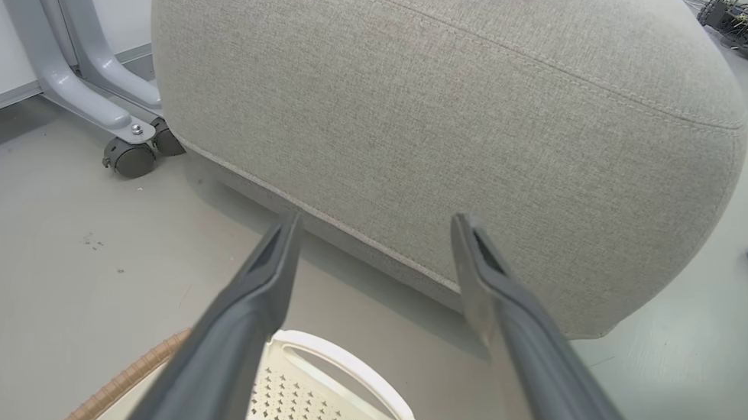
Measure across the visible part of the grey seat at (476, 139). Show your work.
Physical size ≈ 50.7 cm
Opposite edges: (179, 139), (745, 139)
Size in pixels = 745 − 179 = 566 px
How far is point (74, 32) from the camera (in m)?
0.519
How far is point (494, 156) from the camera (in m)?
0.269
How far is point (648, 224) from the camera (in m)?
0.254
